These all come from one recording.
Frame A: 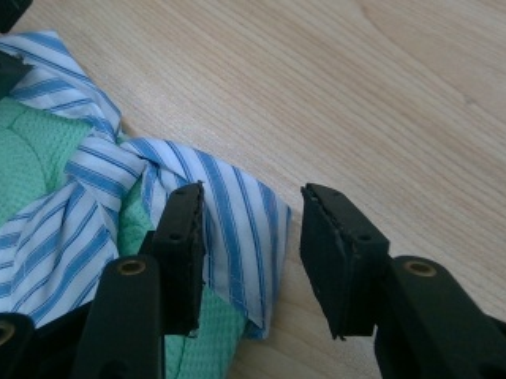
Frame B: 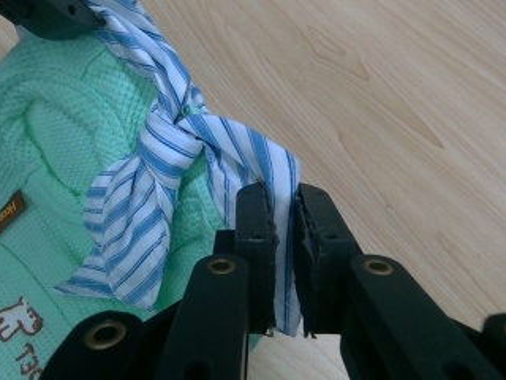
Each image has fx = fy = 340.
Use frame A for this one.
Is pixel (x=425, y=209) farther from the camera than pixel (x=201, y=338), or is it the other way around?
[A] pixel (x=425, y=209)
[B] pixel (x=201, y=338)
[A]

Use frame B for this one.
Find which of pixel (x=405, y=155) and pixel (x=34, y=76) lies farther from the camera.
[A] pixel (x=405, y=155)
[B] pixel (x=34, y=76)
[A]

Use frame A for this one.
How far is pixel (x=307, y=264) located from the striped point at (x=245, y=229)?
2.0 centimetres.

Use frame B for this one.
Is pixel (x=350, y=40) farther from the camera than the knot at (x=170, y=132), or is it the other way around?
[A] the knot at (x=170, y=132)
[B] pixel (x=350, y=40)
[B]

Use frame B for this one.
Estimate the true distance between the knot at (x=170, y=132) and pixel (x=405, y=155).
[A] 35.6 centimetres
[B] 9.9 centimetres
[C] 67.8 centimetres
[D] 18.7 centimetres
[D]

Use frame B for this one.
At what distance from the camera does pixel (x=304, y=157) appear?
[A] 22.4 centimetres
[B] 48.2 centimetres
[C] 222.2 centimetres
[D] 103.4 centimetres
[A]

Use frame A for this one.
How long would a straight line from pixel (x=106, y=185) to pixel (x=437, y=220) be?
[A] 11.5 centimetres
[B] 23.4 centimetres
[A]

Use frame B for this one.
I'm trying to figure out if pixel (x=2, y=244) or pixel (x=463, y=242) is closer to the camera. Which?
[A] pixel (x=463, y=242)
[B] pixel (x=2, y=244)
[B]

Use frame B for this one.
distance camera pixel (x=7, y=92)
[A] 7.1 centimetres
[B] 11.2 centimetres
[B]

